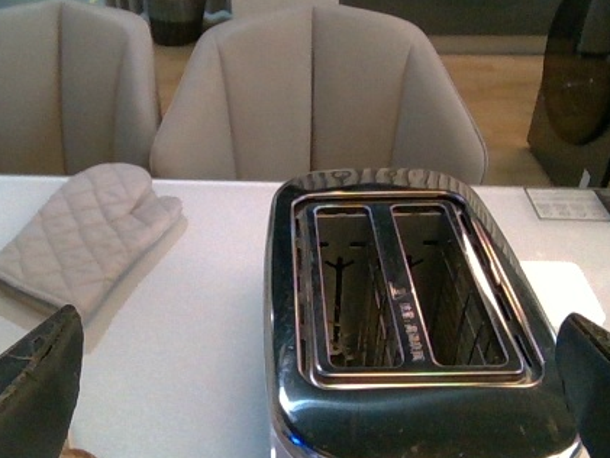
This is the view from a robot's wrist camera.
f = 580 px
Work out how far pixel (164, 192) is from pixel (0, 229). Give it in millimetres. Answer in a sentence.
In the real scene, pixel (164, 192) and pixel (0, 229) are separated by 210 millimetres, point to point.

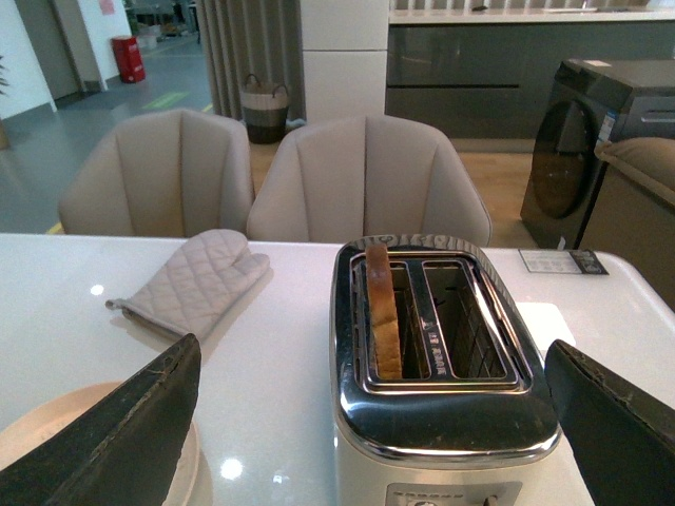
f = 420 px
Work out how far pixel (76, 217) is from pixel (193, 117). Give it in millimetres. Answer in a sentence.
In the real scene, pixel (76, 217) and pixel (193, 117) are separated by 346 millimetres, point to point.

